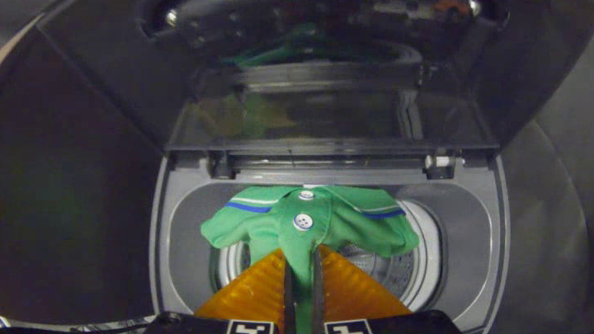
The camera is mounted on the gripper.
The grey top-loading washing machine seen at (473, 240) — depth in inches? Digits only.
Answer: 8.7
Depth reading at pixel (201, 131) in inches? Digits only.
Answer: 9.2
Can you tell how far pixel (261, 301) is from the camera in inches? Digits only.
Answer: 3.5
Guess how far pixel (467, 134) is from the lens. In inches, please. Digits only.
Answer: 8.2
